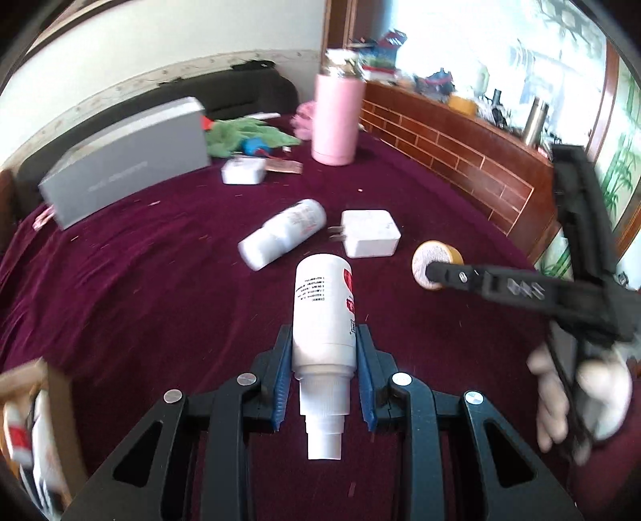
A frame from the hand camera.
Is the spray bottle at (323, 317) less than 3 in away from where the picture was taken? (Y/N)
N
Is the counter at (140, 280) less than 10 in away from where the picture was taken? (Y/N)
Y
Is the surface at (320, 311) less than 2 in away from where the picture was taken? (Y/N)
N
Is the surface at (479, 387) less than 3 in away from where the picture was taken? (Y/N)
N
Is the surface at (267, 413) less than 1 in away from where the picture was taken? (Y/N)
N
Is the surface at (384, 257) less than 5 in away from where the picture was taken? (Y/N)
N
